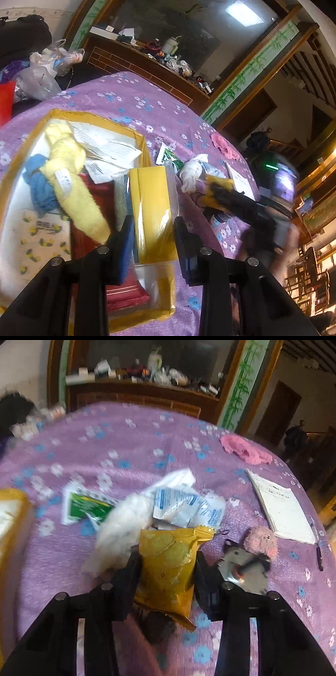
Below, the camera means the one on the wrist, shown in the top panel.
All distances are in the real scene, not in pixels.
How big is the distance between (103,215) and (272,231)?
19.2 centimetres

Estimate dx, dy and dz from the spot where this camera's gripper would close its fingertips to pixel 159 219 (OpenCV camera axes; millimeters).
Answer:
(6, -2, -6)

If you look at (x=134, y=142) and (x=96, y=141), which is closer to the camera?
(x=96, y=141)

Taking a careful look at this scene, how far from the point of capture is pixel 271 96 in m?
3.54

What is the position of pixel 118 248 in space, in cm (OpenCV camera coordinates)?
(-2.6, 4.4, 7.5)

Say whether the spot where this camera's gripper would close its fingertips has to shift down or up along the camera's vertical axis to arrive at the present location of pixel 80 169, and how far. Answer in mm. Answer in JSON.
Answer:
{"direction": "up", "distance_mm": 42}

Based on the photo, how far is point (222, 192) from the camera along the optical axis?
21.4 centimetres

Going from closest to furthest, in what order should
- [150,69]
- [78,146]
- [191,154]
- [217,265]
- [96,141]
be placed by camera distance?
[217,265]
[78,146]
[96,141]
[191,154]
[150,69]

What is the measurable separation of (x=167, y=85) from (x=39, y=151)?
1205 mm

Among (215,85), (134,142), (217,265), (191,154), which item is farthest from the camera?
(215,85)

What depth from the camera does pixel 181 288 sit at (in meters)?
0.18

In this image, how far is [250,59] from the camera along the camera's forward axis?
3.251ft

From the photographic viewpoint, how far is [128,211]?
0.431 ft

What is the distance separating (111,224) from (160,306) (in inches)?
4.31

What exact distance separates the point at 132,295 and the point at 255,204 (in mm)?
176

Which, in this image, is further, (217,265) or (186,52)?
(186,52)

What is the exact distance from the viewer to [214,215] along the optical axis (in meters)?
0.36

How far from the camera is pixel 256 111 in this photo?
405.0 centimetres

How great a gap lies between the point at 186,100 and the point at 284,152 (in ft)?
10.36

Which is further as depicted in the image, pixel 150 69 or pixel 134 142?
pixel 150 69

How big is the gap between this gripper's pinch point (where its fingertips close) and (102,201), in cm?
8.1

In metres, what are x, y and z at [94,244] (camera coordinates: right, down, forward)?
(-0.073, 0.077, 0.134)

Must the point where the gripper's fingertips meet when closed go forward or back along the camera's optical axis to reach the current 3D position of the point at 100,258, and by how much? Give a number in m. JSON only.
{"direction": "back", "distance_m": 0.063}

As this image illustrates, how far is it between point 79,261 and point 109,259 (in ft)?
0.06

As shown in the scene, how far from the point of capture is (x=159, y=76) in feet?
3.68

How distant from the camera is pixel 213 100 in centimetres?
128.4

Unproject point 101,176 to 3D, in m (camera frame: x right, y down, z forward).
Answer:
(-0.087, 0.011, 0.197)
